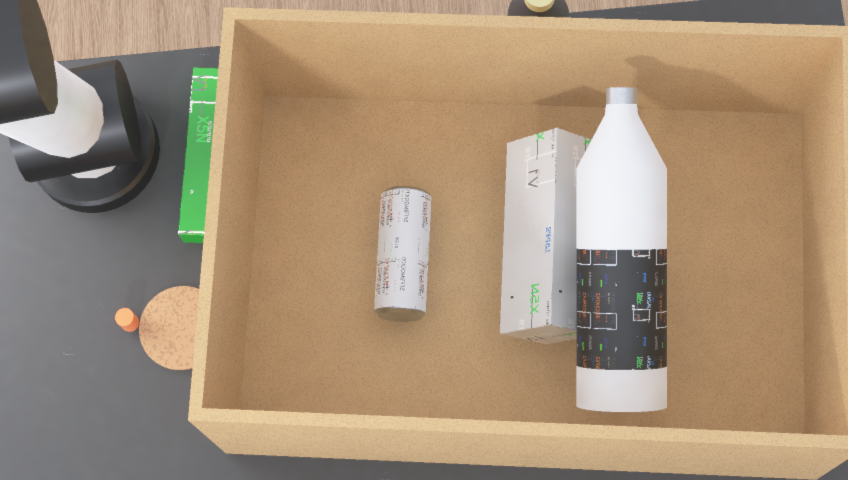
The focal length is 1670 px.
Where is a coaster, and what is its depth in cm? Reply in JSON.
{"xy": [171, 327], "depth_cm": 174.4}
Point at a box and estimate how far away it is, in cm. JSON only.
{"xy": [541, 237], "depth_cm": 166.6}
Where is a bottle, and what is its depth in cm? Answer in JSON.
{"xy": [621, 265], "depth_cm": 158.5}
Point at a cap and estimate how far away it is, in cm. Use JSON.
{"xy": [127, 319], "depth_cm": 172.3}
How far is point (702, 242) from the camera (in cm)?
174.5
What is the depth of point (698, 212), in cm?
175.4
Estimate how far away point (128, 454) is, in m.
1.715
